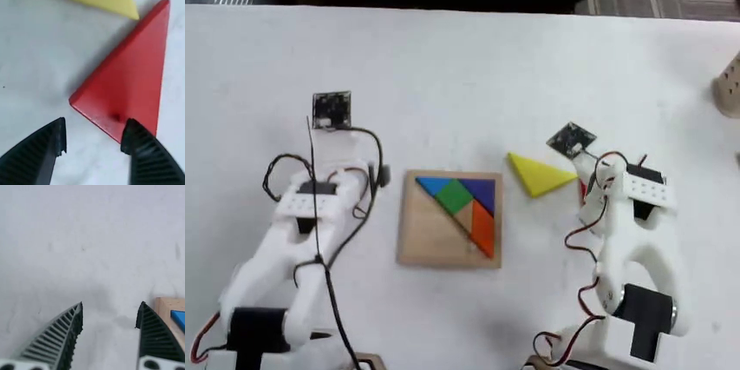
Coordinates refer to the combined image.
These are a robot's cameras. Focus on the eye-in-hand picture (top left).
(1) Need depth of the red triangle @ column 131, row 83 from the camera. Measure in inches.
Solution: 5.4
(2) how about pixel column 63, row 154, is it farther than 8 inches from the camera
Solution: no
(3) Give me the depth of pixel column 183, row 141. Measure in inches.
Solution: 6.3
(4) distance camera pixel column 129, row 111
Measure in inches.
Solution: 5.6
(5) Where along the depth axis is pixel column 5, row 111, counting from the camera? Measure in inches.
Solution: 5.2
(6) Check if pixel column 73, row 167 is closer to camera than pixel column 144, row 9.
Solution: no
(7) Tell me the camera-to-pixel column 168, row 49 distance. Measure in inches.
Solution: 5.5
